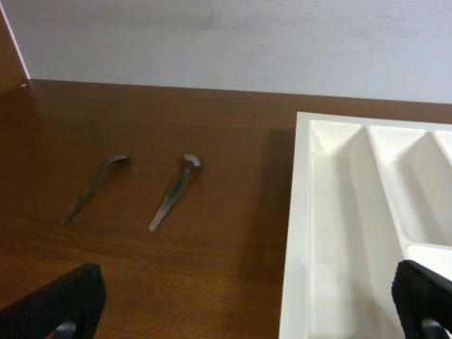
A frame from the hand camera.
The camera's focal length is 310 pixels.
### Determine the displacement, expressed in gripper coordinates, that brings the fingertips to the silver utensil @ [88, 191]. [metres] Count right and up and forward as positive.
-0.20, -0.11, 0.24

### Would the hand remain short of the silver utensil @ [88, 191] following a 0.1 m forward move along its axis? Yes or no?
Yes

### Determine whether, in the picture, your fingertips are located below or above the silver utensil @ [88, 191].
Below

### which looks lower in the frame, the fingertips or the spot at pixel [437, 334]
The spot at pixel [437, 334]

